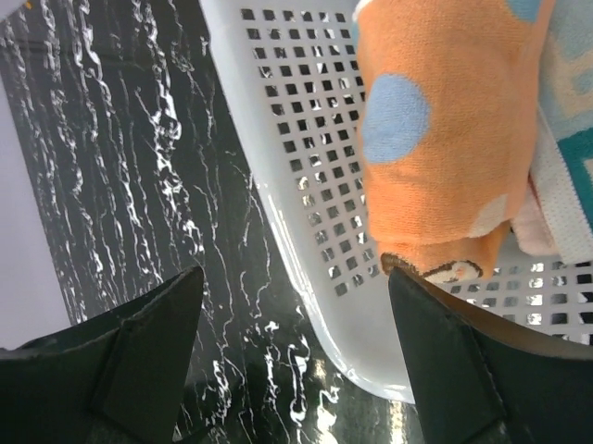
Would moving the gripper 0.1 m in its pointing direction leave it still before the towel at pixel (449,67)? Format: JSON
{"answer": false}

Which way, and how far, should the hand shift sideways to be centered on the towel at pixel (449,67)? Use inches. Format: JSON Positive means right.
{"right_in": 2.6}

